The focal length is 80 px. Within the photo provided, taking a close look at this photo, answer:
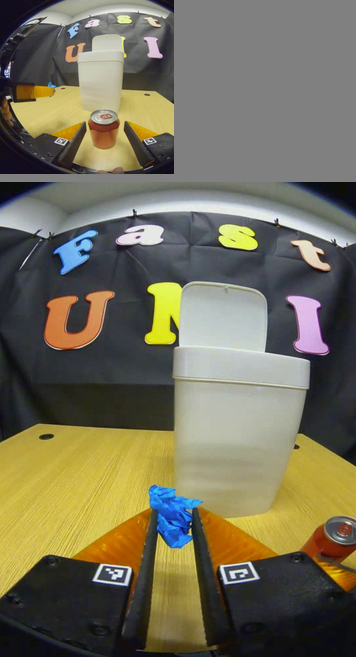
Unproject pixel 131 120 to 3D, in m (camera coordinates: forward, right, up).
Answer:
(0.240, 0.170, -0.153)

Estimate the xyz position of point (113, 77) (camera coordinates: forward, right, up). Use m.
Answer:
(0.284, 0.100, 0.044)

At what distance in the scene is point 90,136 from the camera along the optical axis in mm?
193

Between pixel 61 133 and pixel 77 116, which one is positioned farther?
pixel 77 116

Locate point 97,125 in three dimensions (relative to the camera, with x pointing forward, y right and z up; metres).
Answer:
(0.121, 0.015, -0.077)

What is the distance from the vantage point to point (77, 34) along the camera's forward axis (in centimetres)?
90.5

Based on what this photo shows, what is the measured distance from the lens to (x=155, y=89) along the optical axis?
536 mm

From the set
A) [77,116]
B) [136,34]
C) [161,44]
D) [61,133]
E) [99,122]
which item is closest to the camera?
[61,133]

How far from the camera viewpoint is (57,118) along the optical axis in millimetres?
305

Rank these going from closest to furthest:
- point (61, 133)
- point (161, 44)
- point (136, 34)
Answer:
point (61, 133) → point (161, 44) → point (136, 34)

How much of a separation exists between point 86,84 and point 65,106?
0.668 feet

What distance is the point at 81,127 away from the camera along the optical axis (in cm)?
12.2

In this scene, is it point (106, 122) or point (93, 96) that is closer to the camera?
point (106, 122)

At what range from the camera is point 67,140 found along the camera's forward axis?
0.074 meters

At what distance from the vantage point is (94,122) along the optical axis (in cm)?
12.4

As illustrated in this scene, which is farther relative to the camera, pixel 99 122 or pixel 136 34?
pixel 136 34

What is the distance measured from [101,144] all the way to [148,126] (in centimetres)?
19.4

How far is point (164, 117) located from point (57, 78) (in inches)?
51.02

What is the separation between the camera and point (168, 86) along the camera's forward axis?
439mm

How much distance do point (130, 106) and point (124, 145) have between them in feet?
0.897

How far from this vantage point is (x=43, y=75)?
1.093 metres

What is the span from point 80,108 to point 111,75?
0.816 feet

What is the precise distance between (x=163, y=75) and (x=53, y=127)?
92.9cm
